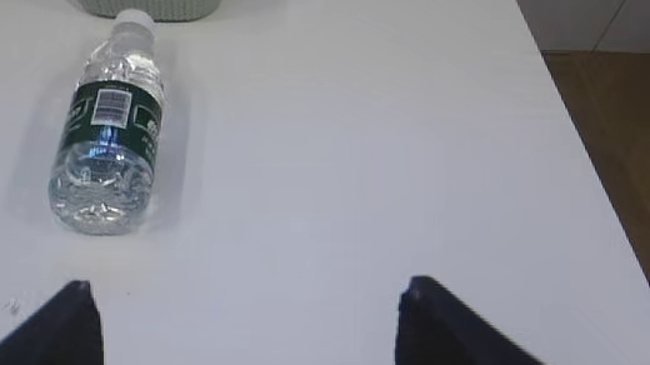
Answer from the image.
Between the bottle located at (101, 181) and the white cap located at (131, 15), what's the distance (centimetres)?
about 16.2 centimetres
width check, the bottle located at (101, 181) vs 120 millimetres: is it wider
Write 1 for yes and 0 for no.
0
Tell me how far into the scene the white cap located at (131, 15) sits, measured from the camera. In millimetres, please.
about 461 millimetres
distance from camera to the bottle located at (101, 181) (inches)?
about 14.0 inches
